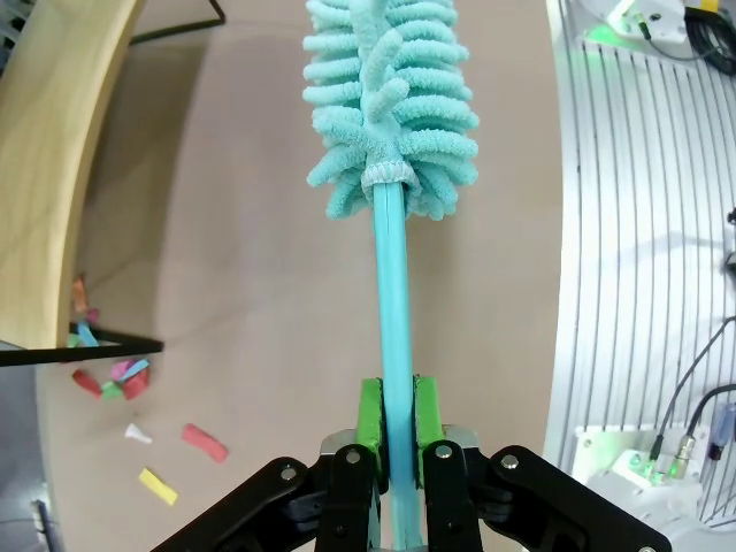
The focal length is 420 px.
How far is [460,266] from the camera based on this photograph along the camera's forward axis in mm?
381

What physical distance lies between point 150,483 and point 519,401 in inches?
16.08

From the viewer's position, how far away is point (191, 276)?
40.5 centimetres

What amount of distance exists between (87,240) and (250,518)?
47.7cm

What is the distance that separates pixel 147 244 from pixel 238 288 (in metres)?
0.125

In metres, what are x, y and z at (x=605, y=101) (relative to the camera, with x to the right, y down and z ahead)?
(0.353, -0.276, 0.525)

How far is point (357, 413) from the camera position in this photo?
0.379 m

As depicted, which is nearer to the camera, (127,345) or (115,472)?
(127,345)

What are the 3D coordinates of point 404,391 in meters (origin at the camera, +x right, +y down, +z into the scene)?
(0.010, 0.035, 0.131)

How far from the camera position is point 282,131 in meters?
0.408

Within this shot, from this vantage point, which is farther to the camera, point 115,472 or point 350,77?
point 115,472

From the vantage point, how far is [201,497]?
1.263 ft

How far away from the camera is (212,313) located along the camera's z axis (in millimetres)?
399

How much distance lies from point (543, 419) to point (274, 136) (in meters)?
0.390

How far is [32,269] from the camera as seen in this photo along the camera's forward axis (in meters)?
0.251

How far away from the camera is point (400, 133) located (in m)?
0.136

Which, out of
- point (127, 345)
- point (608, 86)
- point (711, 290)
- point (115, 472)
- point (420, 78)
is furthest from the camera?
point (608, 86)

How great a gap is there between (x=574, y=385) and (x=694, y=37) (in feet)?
2.198

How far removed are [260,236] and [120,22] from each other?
25.1 centimetres

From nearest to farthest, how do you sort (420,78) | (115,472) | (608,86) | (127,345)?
(420,78) < (127,345) < (115,472) < (608,86)

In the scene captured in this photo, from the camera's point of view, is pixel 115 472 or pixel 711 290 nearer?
pixel 115 472

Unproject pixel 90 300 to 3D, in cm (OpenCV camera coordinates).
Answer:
(-33.4, 2.1, 41.6)

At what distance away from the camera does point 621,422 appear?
0.479 meters
